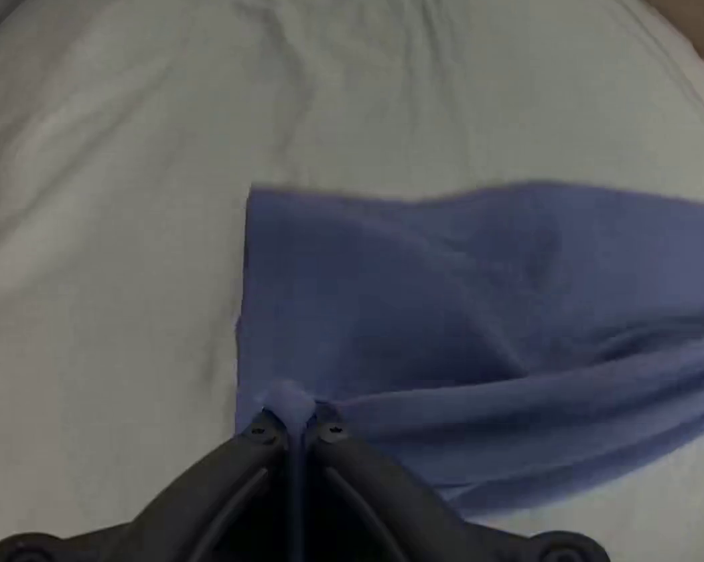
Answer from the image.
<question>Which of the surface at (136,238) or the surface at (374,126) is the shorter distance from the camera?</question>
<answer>the surface at (136,238)</answer>
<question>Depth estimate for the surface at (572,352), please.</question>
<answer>7 inches</answer>
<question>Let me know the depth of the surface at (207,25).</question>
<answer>11 inches</answer>
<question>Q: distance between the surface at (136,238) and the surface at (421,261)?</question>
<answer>6 inches</answer>
